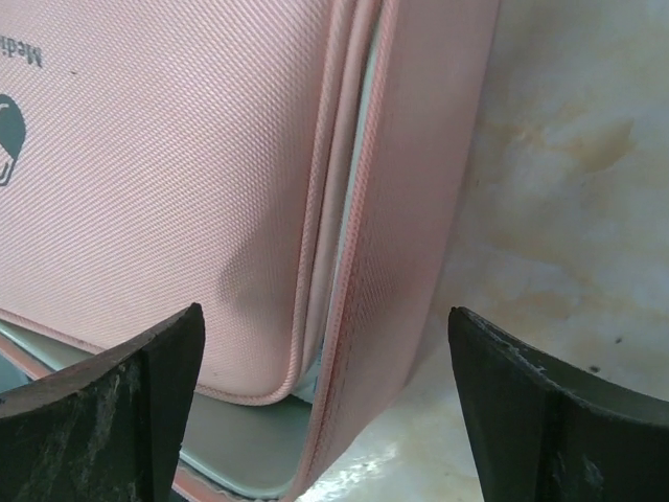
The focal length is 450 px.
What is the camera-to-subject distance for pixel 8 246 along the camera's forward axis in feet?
0.615

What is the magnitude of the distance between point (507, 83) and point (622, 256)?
0.242ft

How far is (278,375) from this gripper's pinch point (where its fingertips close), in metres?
0.039

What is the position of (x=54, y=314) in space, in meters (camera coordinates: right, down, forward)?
(-0.122, 0.028, 0.196)

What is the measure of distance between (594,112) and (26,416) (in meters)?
0.174

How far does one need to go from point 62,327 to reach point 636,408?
21.2 centimetres

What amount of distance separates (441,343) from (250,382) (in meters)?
0.082

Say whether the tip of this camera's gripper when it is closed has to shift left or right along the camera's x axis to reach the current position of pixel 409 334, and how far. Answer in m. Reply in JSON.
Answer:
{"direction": "right", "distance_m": 0.033}

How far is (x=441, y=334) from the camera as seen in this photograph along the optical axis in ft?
0.638

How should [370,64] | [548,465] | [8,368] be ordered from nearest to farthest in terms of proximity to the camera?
[548,465], [370,64], [8,368]

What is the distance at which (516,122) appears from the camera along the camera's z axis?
0.165m

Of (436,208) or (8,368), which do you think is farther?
(8,368)

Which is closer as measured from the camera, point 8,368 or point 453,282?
point 453,282

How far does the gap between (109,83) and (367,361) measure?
11.6cm

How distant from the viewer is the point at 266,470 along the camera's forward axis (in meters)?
0.161

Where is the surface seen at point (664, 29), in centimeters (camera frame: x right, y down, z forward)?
(10.3, -6.9, 13.9)

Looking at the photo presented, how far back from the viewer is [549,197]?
16.4 centimetres

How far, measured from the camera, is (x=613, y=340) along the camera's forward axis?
0.527 feet

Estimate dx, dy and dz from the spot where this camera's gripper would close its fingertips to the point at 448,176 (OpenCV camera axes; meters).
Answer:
(0.044, -0.048, 0.013)

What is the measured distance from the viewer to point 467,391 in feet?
0.415

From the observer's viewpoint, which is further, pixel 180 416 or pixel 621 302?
pixel 621 302

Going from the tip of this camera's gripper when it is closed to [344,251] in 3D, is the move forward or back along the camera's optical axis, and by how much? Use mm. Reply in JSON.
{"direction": "back", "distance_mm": 32}

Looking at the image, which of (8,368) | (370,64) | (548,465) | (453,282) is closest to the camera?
(548,465)

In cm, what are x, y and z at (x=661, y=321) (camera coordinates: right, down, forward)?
(11.2, 2.4, 15.2)

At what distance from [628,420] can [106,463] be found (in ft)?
0.285

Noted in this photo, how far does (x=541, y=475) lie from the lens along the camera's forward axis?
0.083 m

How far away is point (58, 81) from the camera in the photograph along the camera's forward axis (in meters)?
0.143
